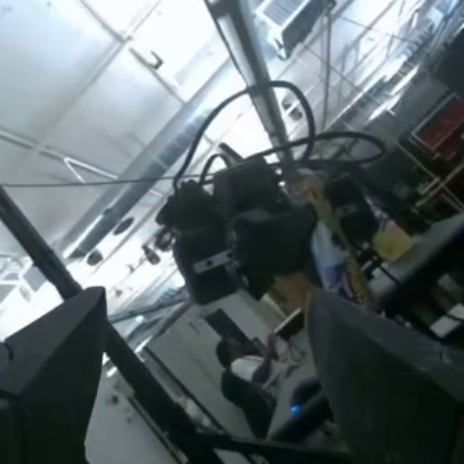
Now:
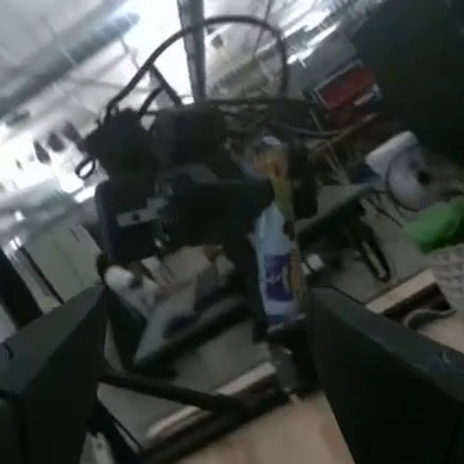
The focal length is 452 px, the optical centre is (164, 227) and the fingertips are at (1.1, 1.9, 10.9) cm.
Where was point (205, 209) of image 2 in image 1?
[265, 243]
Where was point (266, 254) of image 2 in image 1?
[324, 267]
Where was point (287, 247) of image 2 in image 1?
[338, 257]
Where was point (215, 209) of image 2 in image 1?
[273, 241]
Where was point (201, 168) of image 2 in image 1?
[257, 210]
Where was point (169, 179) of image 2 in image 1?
[232, 226]
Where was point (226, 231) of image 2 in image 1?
[289, 259]
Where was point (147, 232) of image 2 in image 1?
[222, 274]
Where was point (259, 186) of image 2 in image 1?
[304, 212]
